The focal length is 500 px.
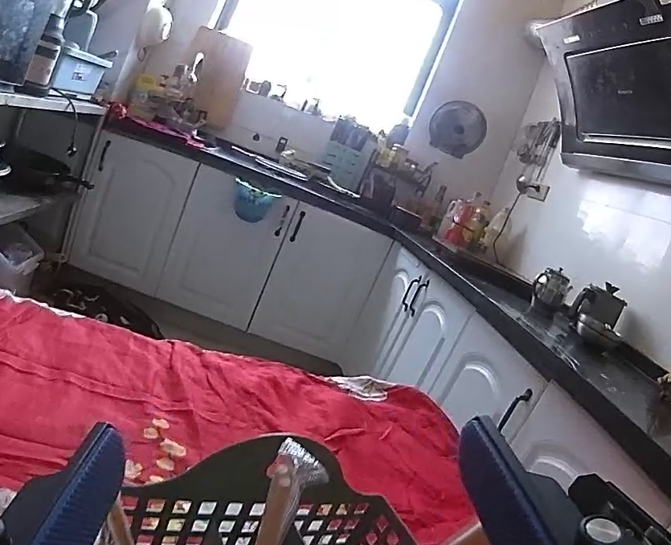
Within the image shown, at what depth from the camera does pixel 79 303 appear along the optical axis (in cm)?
173.5

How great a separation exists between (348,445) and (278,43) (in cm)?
228.7

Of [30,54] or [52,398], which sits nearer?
[52,398]

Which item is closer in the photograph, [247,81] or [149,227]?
[149,227]

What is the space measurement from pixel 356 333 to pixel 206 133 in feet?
3.91

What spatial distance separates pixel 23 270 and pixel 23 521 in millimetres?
1562

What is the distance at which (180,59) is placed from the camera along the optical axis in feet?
7.12

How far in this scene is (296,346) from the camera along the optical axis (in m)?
2.09

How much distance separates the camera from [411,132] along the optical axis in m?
2.43

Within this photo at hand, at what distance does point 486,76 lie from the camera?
2.42 m

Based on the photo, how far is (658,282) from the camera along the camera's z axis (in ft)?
4.14

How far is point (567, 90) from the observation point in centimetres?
172.4

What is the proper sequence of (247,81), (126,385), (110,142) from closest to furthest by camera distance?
(126,385), (110,142), (247,81)

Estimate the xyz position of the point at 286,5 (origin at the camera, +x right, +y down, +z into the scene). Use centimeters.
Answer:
(-22.2, -139.7, 231.1)

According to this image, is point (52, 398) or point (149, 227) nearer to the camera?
point (52, 398)

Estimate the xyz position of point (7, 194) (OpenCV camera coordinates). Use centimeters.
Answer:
(-104.0, -26.9, 132.7)

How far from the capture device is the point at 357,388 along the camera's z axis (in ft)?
2.45

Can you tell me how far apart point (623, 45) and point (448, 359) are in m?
1.16

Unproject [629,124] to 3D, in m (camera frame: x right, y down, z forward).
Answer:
(1.001, -0.509, 1.410)

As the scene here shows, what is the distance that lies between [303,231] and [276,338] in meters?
0.47

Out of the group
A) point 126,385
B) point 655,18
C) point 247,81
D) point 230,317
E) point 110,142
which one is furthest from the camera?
point 247,81

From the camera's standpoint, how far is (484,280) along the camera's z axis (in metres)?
1.47

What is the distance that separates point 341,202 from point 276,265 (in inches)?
14.51
